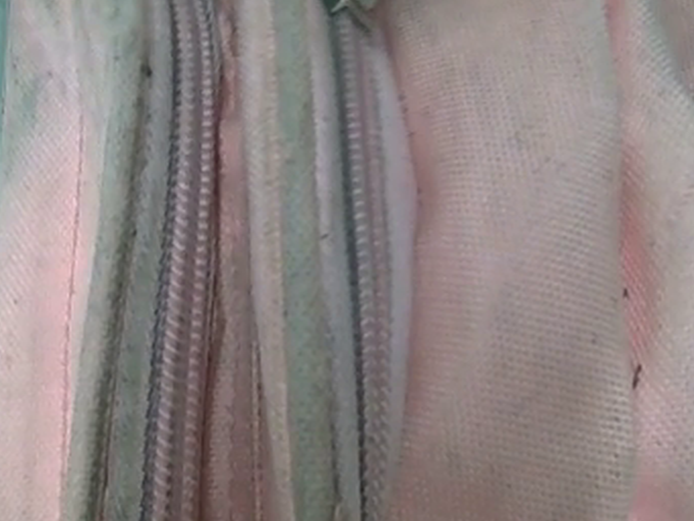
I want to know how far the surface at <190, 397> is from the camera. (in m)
0.099
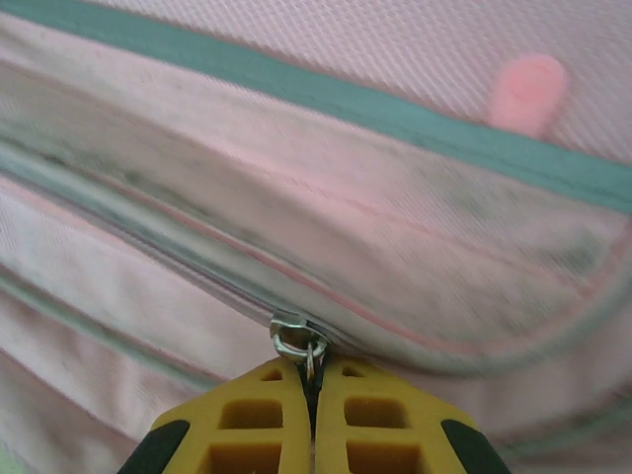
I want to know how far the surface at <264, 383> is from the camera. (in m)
0.076
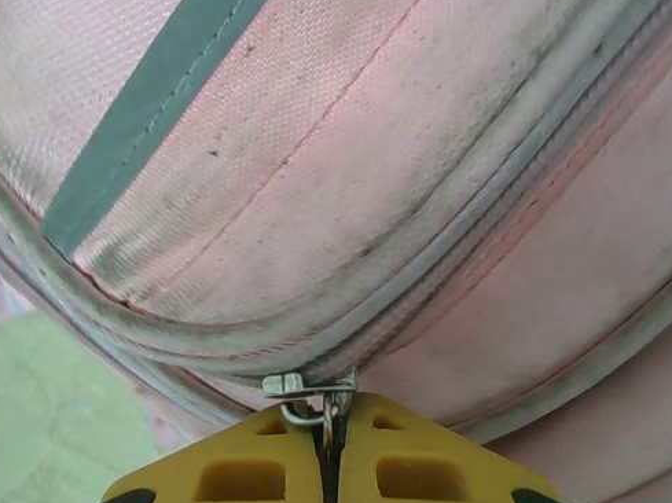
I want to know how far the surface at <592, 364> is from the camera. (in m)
0.112
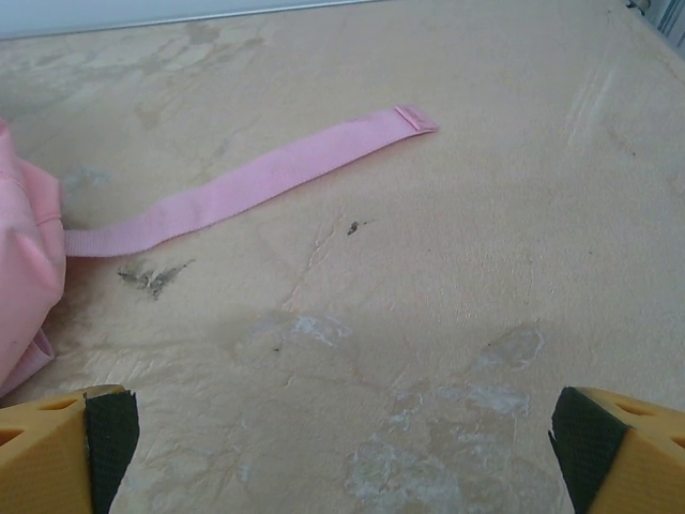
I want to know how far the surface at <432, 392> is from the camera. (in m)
0.154
